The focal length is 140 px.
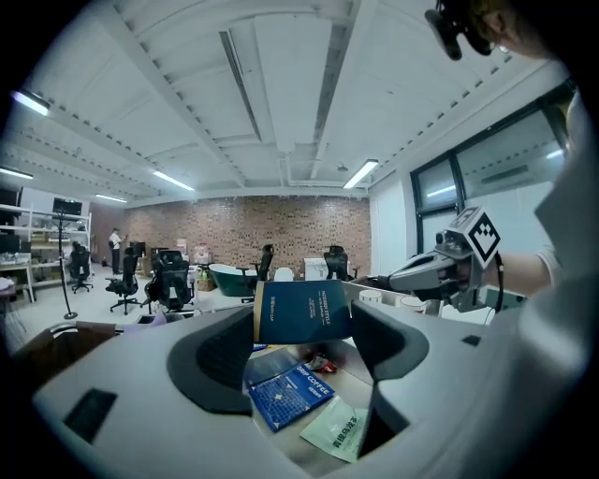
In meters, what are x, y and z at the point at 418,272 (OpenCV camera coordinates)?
(0.163, 0.049, 0.160)

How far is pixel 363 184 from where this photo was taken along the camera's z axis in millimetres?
3347

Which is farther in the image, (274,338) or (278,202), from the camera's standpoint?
(278,202)

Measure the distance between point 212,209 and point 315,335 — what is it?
4.18 m

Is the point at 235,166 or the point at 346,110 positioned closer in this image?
the point at 346,110

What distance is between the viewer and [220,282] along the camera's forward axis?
9.076ft

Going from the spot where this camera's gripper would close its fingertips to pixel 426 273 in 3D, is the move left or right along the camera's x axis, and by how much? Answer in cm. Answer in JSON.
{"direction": "right", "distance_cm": 16.3}

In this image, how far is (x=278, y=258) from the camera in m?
3.51

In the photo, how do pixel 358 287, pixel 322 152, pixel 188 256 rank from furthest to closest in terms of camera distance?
pixel 188 256 > pixel 322 152 > pixel 358 287

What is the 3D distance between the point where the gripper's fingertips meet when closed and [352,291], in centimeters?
56.2

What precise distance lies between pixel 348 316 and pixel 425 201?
10.817 feet

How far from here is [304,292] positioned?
106mm

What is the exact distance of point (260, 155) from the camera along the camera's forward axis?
2.46m

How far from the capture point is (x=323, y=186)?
350.3 centimetres

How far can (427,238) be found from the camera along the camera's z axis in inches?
84.91

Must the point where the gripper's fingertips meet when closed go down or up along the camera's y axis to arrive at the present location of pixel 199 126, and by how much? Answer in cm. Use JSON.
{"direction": "up", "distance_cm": 160.8}

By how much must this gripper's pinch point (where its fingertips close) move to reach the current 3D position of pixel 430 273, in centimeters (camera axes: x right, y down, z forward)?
(16.7, -0.4, 3.9)

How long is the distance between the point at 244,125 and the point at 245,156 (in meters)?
0.86

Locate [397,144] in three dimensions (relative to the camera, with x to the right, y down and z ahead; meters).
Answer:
(1.676, -1.624, 1.923)

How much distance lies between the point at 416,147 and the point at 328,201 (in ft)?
7.65

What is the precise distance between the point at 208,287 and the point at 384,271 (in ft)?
13.95

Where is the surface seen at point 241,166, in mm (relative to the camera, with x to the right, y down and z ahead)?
(-1303, -1571, 2786)

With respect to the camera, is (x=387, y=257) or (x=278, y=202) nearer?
(x=387, y=257)

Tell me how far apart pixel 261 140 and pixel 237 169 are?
157.8cm

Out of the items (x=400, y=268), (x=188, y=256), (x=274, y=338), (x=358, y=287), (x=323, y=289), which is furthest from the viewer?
(x=188, y=256)

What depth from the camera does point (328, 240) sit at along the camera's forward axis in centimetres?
360.7

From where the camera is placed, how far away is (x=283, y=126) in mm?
1370
